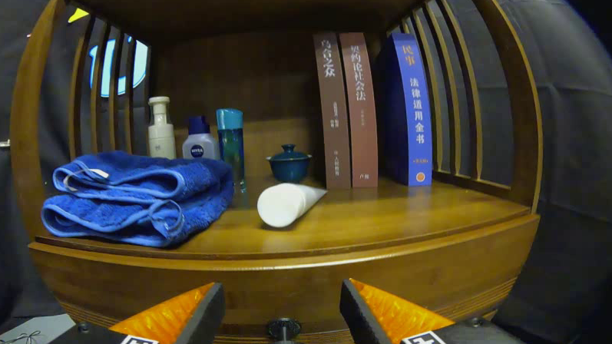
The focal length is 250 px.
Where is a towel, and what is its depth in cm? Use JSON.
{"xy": [136, 198], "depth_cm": 18.1}
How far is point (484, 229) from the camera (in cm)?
15.9
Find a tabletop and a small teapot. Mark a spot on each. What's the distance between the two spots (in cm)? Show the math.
Tabletop: pixel (398, 216), depth ~ 21.4 cm
Small teapot: pixel (289, 164), depth ~ 38.7 cm
Gap across the image ~ 11.7 cm
Depth gap = 38.7 - 21.4 = 17.3 cm
Distance = sqrt(gap across the image**2 + depth gap**2) = sqrt(11.7**2 + 17.3**2) = 20.9 cm
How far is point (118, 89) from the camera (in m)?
0.341
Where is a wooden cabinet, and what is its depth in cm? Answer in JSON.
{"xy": [275, 274], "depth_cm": 15.0}
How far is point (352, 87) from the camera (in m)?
0.322
